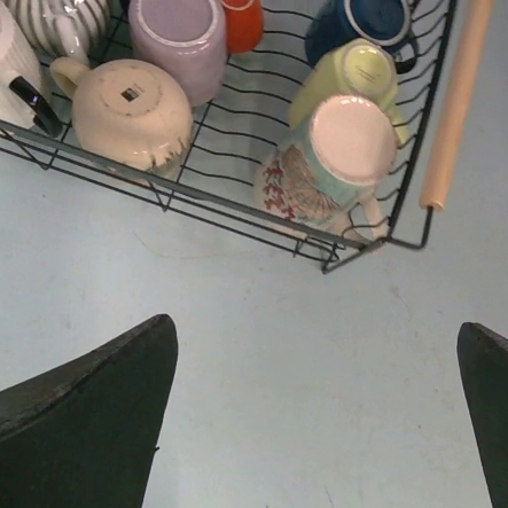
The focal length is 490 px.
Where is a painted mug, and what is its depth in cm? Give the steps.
Location: (385, 28)
Edges: (305, 37), (415, 37)
Size in pixels = 415 - 305 = 110 px
Actual size ≈ 10.9 cm
Depth = focal length * actual size / size in pixels = 490 * 10.9 / 110 = 48.6 cm
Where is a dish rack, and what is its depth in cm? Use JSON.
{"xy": [240, 120], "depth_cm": 53.2}
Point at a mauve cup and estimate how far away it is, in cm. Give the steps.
Location: (176, 25)
Edges: (134, 53), (226, 53)
Size in pixels = 226 - 134 = 92 px
Actual size ≈ 8.3 cm
Depth = focal length * actual size / size in pixels = 490 * 8.3 / 92 = 44.2 cm
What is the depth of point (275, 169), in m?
0.426
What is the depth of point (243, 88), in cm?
54.0
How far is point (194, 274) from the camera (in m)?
0.495
